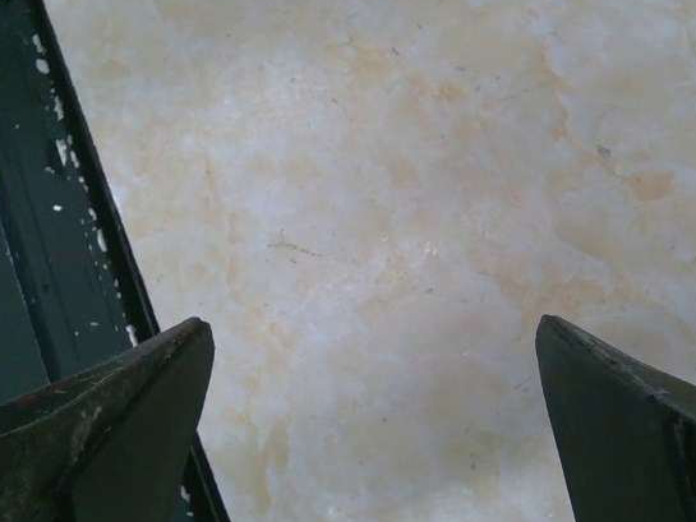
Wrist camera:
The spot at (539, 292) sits 27.0 cm from the camera.
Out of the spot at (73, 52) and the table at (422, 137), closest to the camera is the table at (422, 137).
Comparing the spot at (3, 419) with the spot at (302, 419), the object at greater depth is the spot at (302, 419).
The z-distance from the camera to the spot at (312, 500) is 30.0 cm.
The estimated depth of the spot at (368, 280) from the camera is 29.7 cm.
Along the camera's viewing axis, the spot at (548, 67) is 27.5 cm out.
